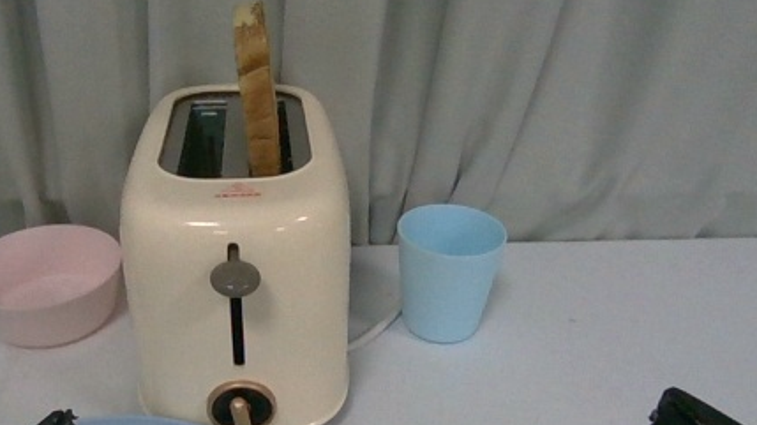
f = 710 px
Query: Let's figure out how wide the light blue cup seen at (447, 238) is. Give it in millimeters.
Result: That'd be about 65 millimeters.
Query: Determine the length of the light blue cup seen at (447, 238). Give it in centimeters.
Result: I'd put the light blue cup seen at (447, 238) at 10.3 centimeters.
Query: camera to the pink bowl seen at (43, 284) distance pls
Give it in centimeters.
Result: Estimated at 58.2 centimeters.
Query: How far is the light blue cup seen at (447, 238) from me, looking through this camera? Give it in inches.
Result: Roughly 21.3 inches.
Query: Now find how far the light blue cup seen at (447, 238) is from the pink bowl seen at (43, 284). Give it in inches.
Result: 13.0 inches
